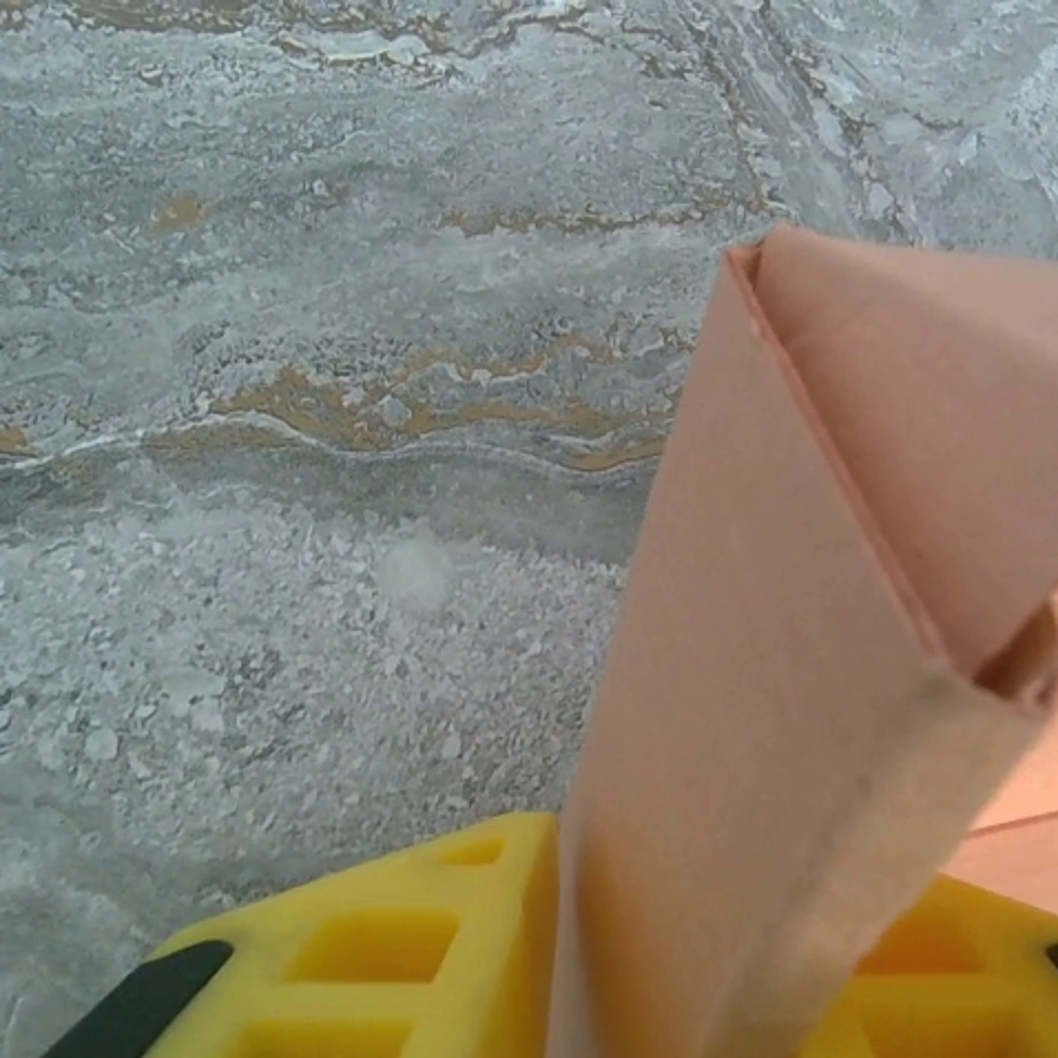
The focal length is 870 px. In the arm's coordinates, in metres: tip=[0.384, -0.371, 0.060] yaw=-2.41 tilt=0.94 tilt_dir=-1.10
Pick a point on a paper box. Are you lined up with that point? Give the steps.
Paper box: pixel (979, 563)
Spot straight below the gripper: (636, 859)
Offset right in the picture ≈ -0.005 m (measured in the arm's xy plane; from this camera angle, the point appears right of the landing spot)
Offset up in the picture ≈ 0.008 m
Picture right, in the arm's axes = (cos(yaw), sin(yaw)) = (cos(-2.41), sin(-2.41)) = (-0.744, -0.668)
Picture up, in the arm's axes = (-sin(yaw), cos(yaw)) = (0.668, -0.744)
Move = offset right × picture right + offset up × picture up = -0.005 × (-0.744, -0.668) + 0.008 × (0.668, -0.744) = (0.009, -0.003) m
Target = tip + move = (0.384, -0.371) + (0.009, -0.003) = (0.393, -0.374) m
Distance to move = √(0.009² + (-0.003)²) = 0.009 m
Lined up (within 0.02 m)? 0.009 < 0.02, so yes
